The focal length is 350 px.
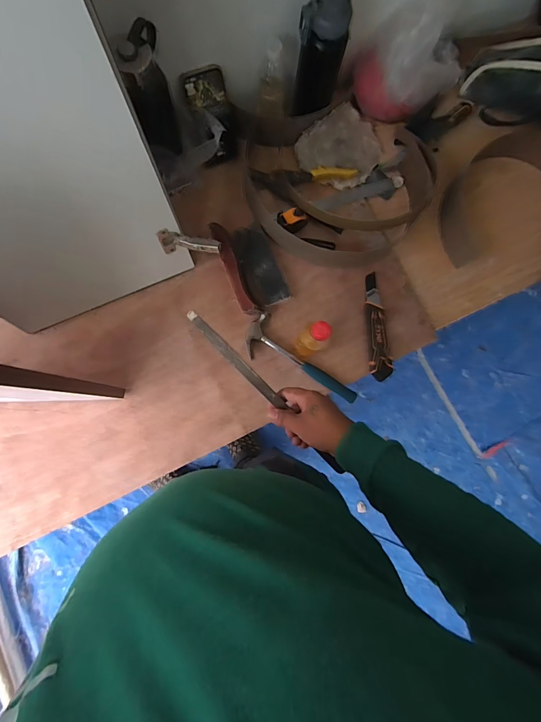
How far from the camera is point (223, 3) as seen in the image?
0.56 meters

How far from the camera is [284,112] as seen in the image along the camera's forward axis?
741 mm

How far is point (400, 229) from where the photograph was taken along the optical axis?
2.459ft

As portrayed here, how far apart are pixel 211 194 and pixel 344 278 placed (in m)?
0.33

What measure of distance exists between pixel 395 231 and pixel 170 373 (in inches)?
22.39

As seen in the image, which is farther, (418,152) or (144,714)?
(418,152)

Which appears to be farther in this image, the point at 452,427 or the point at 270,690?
the point at 452,427

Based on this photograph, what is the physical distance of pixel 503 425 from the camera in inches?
53.32

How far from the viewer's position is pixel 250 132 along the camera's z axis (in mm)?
714

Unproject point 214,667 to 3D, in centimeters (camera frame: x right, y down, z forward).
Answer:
(-2.8, 15.6, 18.4)

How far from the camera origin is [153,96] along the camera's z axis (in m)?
0.55

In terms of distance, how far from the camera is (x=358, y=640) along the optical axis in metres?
0.18

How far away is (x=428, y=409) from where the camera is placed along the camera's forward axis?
134.5 centimetres

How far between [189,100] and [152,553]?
730 millimetres

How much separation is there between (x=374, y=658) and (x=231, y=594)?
8.8 centimetres

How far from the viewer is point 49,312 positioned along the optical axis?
664 mm

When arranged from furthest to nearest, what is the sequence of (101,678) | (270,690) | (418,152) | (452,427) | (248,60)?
1. (452,427)
2. (418,152)
3. (248,60)
4. (101,678)
5. (270,690)

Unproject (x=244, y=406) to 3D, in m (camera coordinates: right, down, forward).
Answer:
(-0.051, 0.088, 0.695)

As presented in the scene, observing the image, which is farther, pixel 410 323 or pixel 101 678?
pixel 410 323

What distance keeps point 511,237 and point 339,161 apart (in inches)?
18.06

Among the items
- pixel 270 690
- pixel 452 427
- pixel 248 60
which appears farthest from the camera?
pixel 452 427

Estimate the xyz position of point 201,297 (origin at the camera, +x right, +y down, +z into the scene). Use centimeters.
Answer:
(-14.3, -13.3, 72.6)

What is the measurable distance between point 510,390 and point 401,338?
2.890ft
